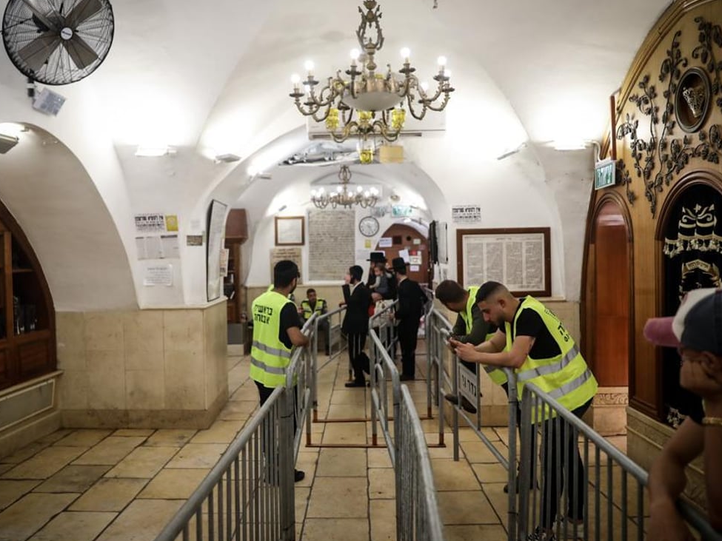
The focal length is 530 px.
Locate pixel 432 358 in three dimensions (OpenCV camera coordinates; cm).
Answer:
(79, 97, 587)

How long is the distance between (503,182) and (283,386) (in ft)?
14.1

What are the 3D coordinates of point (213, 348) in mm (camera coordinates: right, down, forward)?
(-1728, 911, 6223)

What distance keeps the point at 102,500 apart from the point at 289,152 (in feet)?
16.9

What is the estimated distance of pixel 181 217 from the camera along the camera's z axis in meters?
5.87

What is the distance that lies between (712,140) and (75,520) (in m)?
5.19

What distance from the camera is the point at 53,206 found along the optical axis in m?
5.20

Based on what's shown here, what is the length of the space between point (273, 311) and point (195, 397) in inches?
95.0

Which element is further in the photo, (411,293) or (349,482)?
(411,293)

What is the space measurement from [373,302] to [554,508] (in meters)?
5.34

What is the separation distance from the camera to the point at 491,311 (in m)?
3.35

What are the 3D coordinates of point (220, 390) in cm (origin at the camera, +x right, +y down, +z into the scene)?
(-172, 147, 649)

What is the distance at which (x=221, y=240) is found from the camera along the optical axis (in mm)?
7253

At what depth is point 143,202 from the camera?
5.76 metres

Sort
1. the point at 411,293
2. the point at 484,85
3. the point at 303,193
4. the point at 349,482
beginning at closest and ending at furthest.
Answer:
the point at 349,482, the point at 484,85, the point at 411,293, the point at 303,193

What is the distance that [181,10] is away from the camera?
4.12 metres

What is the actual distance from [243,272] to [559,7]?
8.92 m

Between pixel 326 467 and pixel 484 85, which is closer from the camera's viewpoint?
pixel 326 467

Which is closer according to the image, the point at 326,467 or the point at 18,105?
the point at 18,105

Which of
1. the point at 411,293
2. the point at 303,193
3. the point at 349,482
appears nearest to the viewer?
the point at 349,482

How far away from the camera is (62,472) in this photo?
15.6 ft

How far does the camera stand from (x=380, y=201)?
13.7 metres

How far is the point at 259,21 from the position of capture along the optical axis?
4.32 meters
